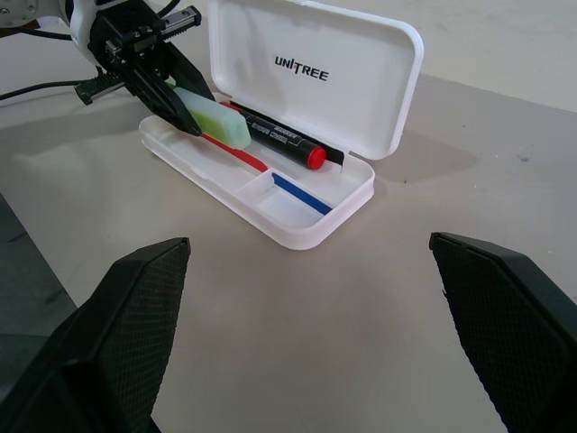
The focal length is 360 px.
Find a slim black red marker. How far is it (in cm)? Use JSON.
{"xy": [269, 134], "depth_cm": 28.9}
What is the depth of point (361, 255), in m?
0.220
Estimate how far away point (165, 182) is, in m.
0.284
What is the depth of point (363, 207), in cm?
25.0
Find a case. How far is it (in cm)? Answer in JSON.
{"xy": [347, 95], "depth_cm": 25.3}
